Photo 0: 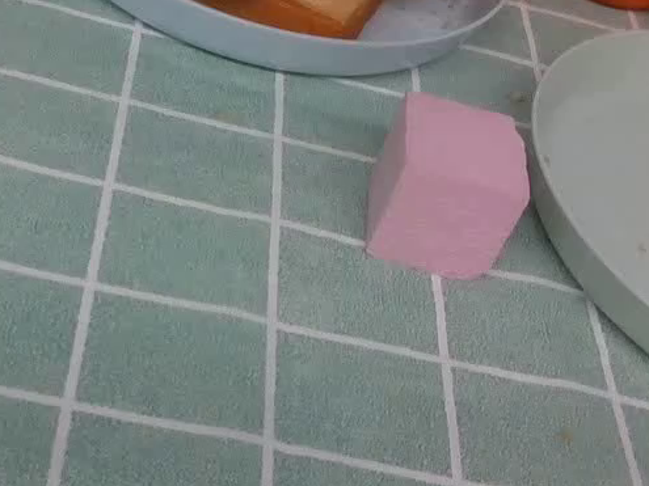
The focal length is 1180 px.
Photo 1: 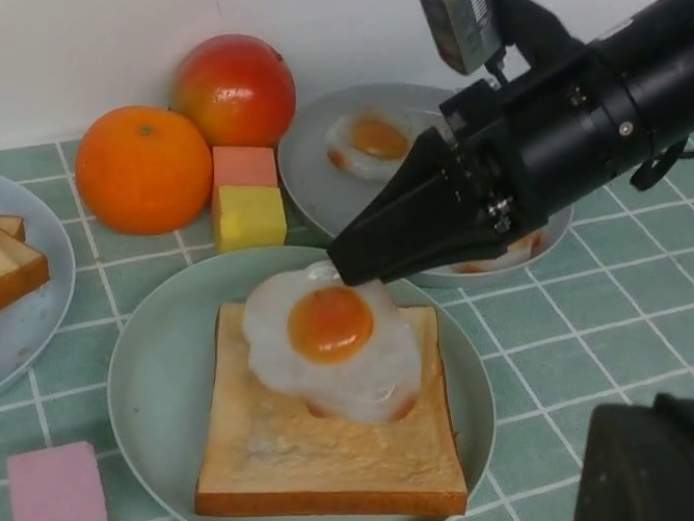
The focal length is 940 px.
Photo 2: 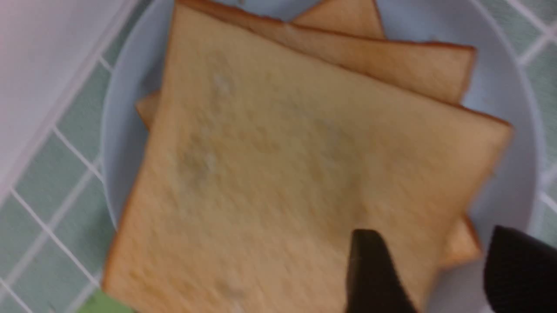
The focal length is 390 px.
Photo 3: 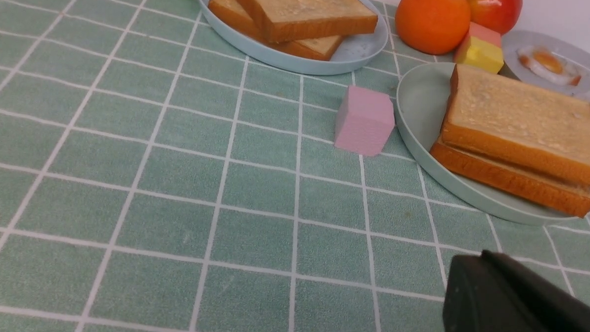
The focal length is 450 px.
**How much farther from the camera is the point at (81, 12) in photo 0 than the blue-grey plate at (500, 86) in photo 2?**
0.218 meters

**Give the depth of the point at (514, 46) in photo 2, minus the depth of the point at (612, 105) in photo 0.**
-0.272 meters

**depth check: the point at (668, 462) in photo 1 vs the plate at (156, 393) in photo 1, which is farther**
the plate at (156, 393) in photo 1

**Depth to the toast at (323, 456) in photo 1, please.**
0.405 meters

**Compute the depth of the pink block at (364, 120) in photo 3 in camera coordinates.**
0.309 meters

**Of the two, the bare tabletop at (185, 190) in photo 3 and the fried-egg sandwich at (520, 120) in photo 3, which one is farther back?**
the fried-egg sandwich

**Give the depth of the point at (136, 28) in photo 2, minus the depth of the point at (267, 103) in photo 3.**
-0.156 meters

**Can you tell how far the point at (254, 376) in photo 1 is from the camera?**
0.438 meters

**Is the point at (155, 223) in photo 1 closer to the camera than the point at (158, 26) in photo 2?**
no

